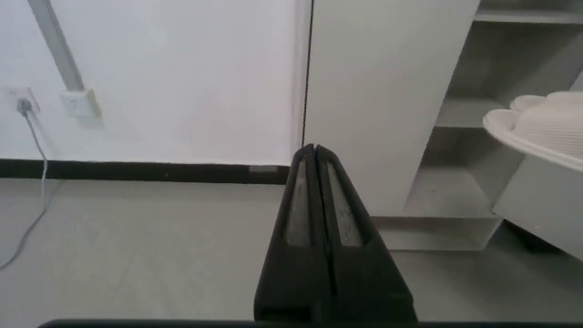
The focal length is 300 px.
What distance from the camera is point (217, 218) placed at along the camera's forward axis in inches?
30.19

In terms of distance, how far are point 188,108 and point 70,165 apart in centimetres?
39.3

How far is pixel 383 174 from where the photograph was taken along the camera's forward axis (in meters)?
0.58

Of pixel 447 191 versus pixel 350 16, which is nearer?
pixel 350 16

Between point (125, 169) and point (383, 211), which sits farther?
point (125, 169)

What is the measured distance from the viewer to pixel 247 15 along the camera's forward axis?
25.11 inches

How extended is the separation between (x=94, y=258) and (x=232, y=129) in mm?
445

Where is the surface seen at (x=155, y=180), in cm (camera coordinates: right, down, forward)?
(-38.7, 3.6, 85.0)

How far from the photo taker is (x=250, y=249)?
706 mm

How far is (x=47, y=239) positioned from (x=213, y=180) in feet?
1.37

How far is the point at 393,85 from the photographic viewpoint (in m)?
0.47

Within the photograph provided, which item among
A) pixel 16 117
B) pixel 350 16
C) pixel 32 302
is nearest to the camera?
pixel 350 16

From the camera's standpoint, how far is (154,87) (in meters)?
0.72

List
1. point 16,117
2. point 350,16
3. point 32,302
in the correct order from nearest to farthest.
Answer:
point 350,16, point 32,302, point 16,117

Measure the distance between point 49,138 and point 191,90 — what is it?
42.4cm

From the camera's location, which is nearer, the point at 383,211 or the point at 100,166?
the point at 383,211

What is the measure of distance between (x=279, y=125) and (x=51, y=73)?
55.6cm

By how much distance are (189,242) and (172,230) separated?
0.06 meters

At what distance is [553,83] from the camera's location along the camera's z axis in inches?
20.33

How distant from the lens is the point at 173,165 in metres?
0.83

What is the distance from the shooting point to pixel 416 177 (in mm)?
740

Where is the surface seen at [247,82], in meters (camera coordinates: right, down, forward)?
(-0.102, -0.208, 0.715)

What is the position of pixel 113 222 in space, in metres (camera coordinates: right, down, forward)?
(-0.447, 0.138, 0.745)
